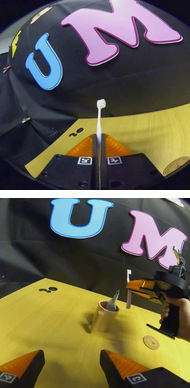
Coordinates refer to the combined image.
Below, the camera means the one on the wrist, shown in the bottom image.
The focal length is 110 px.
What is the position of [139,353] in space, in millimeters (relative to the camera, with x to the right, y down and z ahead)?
(169, 230, 320)

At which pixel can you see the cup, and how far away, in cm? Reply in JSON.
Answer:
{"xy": [105, 315], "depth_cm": 35.7}

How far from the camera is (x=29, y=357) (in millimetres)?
95

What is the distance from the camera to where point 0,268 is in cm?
52.3

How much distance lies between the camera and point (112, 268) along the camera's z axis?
1.929 feet

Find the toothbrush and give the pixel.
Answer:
[128,301]

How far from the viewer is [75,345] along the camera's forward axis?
11.32 inches

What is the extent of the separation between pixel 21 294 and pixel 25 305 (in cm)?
10.3

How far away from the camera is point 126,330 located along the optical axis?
0.426 metres

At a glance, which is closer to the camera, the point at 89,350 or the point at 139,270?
the point at 89,350

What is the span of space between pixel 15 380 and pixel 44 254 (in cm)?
69.7

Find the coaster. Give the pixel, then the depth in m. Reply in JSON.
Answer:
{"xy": [151, 342], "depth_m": 0.384}

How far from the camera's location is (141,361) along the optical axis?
28.4 centimetres

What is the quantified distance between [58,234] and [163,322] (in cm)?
64.1

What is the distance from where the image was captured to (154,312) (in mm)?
676

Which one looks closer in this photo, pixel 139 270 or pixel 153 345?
pixel 153 345

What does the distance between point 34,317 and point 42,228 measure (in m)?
0.564

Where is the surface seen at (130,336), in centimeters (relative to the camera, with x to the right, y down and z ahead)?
(14.6, 18.7, 40.1)

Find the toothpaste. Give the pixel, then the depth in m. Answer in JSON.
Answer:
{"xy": [113, 300], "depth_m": 0.374}

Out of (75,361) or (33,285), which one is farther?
(33,285)

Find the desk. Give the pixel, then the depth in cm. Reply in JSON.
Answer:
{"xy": [8, 325], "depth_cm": 26.2}

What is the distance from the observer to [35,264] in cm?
63.9
